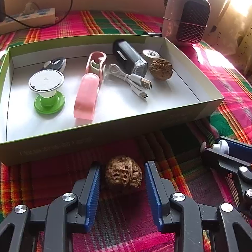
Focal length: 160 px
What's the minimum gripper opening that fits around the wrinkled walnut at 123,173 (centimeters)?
I'd put it at 2.7 cm.

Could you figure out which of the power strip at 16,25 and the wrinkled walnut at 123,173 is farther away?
The power strip sits farther back.

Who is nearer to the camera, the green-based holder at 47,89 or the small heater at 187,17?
The green-based holder is closer to the camera.

